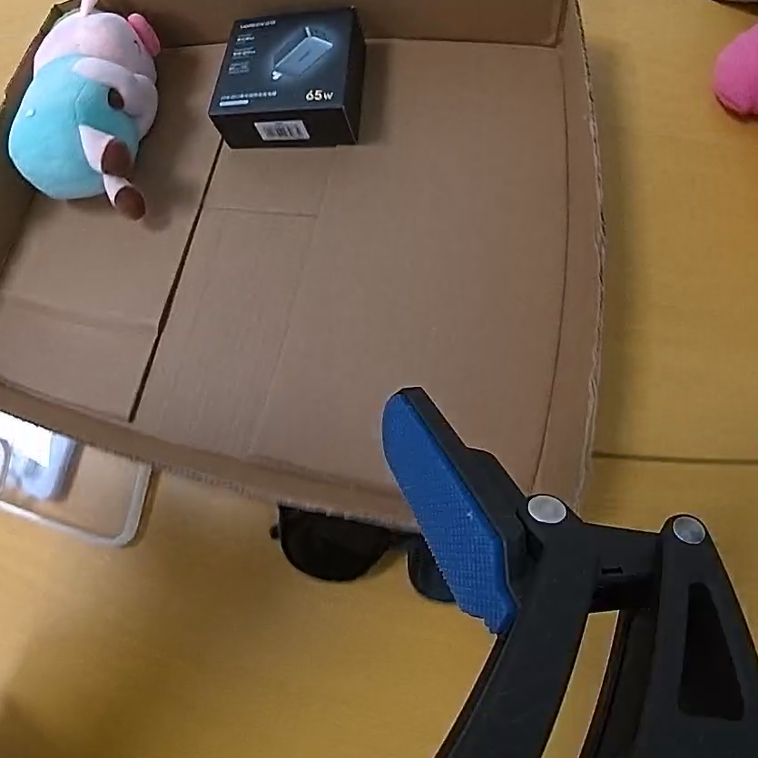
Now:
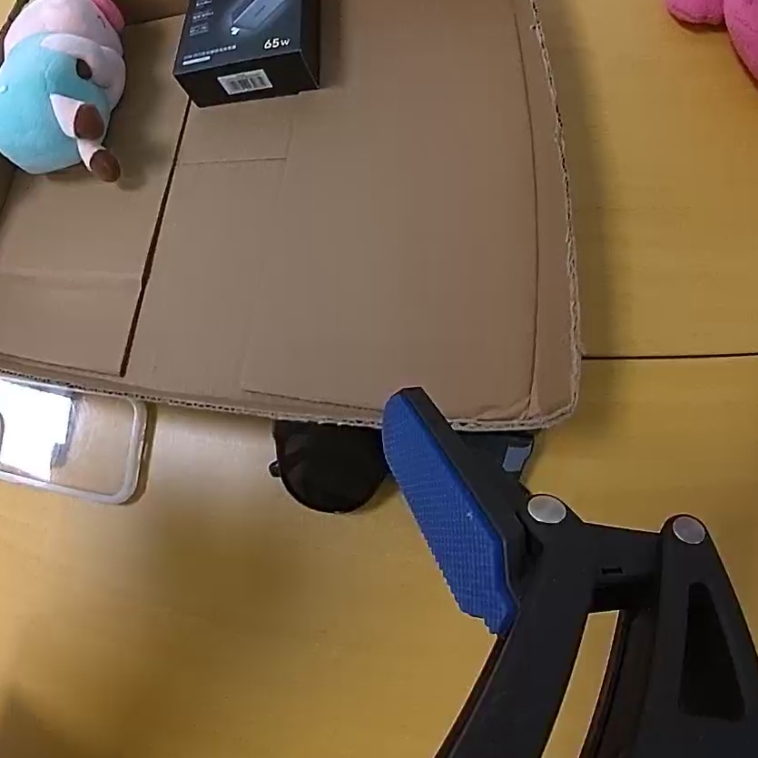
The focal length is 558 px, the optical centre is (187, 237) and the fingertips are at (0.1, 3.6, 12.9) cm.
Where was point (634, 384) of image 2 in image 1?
[633, 483]
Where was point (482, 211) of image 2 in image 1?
[510, 294]
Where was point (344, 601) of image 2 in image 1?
[331, 661]
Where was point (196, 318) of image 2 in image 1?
[210, 373]
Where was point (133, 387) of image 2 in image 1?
[141, 436]
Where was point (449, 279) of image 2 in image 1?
[469, 361]
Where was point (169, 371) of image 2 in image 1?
[179, 424]
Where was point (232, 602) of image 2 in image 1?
[223, 650]
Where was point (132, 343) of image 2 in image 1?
[143, 390]
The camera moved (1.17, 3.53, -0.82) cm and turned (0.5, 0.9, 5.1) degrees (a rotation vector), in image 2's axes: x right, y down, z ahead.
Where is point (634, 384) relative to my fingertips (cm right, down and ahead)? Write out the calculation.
Match in image 1: (633, 483)
Lens distortion: too large to triangulate
Estimated depth: about 21.9 cm
Right of the camera: about 23.8 cm
Down from the camera: about 7.8 cm
Offset = (right, down, depth) - fingertips = (23.8, 7.8, 21.9) - (0.1, 3.6, 12.9) = (23.7, 4.2, 9.0) cm
Between the fingers? no
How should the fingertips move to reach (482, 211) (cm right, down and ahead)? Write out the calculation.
Match in image 1: (510, 294)
Lens distortion: too large to triangulate
Estimated depth: about 29.5 cm
Right of the camera: about 17.3 cm
Down from the camera: about -1.5 cm
Offset = (right, down, depth) - fingertips = (17.3, -1.5, 29.5) - (0.1, 3.6, 12.9) = (17.2, -5.1, 16.6) cm
Between the fingers? no
